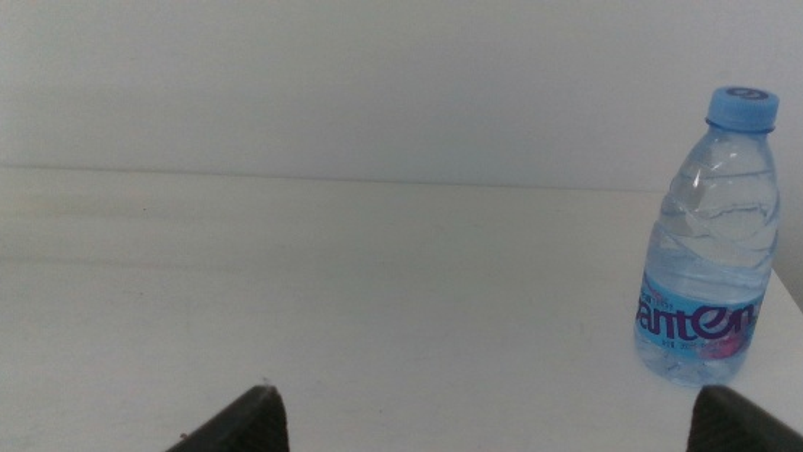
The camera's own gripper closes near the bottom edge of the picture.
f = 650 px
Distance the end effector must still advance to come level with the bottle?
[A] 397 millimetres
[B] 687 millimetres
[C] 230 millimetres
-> C
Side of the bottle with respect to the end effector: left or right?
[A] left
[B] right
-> B
